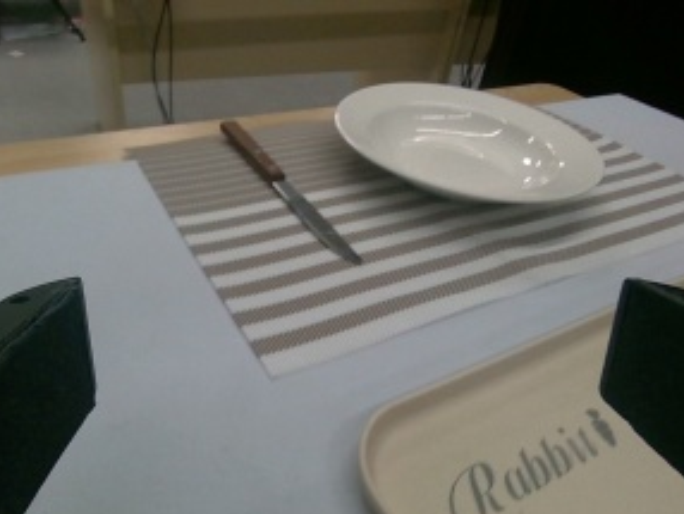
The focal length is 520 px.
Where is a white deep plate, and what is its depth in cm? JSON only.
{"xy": [462, 139], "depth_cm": 47.0}
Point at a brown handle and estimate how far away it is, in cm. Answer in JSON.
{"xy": [237, 135], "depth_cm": 44.2}
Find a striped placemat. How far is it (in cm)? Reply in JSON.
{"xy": [455, 254], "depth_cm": 34.6}
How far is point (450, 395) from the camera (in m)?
0.244
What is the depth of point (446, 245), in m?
0.355
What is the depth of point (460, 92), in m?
0.494
